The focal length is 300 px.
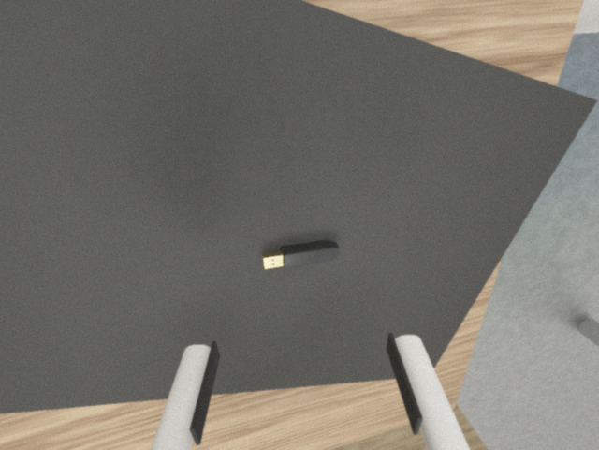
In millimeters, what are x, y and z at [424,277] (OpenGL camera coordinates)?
(100, -43, -244)

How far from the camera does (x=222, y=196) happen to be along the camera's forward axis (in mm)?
170

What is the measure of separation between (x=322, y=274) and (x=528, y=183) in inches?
6.49

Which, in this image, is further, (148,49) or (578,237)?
(578,237)

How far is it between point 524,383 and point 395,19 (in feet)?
9.376

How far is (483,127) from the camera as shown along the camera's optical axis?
0.190 m

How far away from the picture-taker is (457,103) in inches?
6.99

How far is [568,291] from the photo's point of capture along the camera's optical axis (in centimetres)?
172.9

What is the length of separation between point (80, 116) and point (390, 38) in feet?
0.499

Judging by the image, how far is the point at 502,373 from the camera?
202.0 cm

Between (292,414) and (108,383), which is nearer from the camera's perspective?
(108,383)

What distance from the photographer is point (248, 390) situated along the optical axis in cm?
25.8

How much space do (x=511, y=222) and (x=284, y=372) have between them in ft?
0.725

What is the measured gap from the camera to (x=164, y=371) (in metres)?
0.224

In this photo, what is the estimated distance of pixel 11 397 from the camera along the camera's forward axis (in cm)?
20.1

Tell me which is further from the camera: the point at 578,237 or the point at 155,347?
the point at 578,237

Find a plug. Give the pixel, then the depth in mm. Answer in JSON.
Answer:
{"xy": [301, 254], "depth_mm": 188}

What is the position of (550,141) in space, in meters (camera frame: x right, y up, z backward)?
(0.173, 0.058, -0.208)
